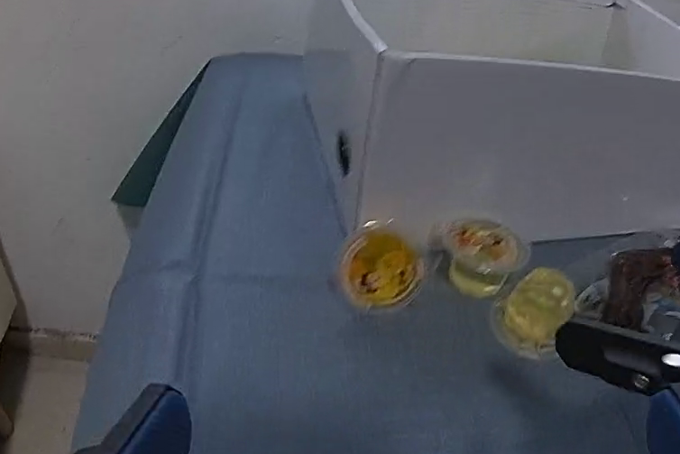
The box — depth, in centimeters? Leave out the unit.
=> 28.8
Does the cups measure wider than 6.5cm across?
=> no
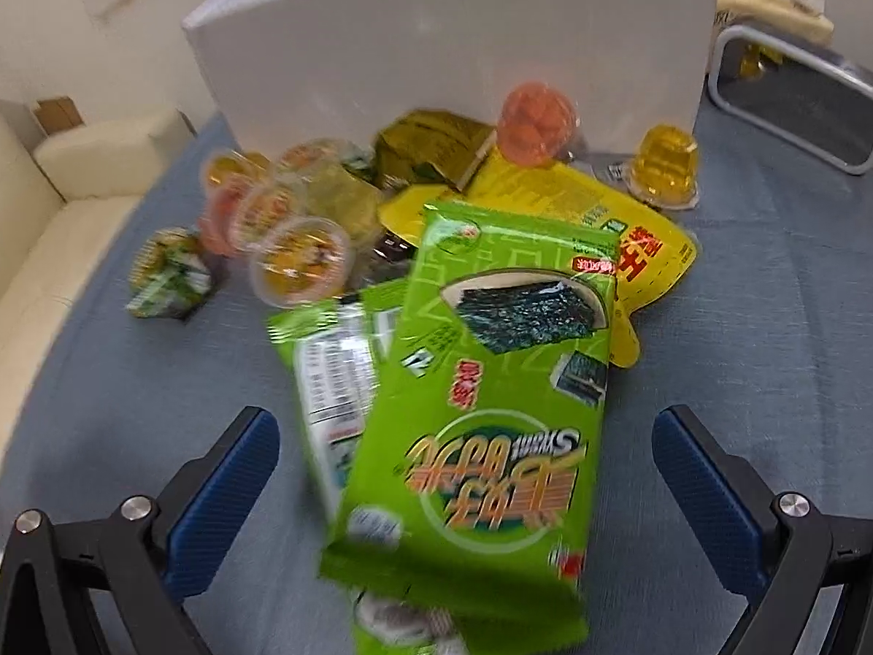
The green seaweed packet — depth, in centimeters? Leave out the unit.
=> 11.6
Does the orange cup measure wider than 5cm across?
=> no
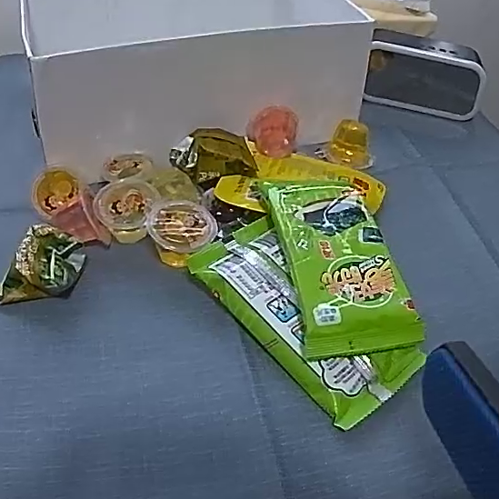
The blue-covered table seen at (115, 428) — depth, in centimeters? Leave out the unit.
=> 28.5
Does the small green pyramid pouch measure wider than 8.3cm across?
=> no
